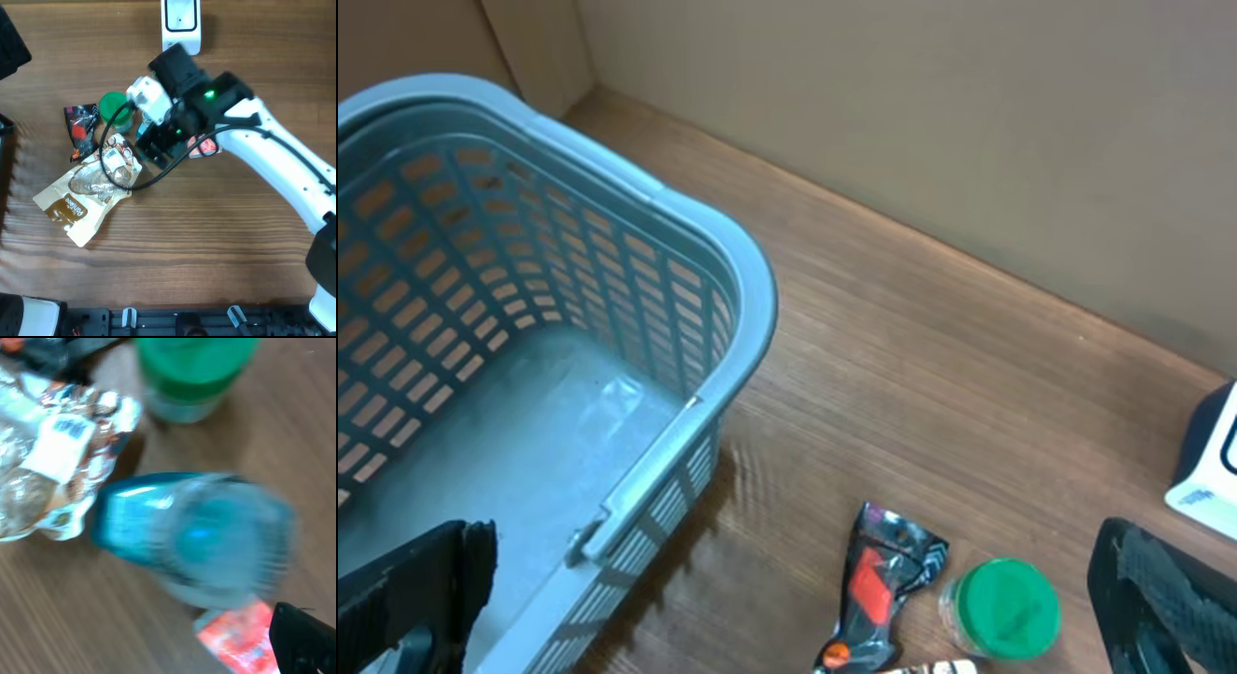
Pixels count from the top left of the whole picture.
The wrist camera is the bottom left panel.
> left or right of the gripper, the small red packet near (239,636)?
right
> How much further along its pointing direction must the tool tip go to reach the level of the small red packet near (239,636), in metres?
about 0.078 m
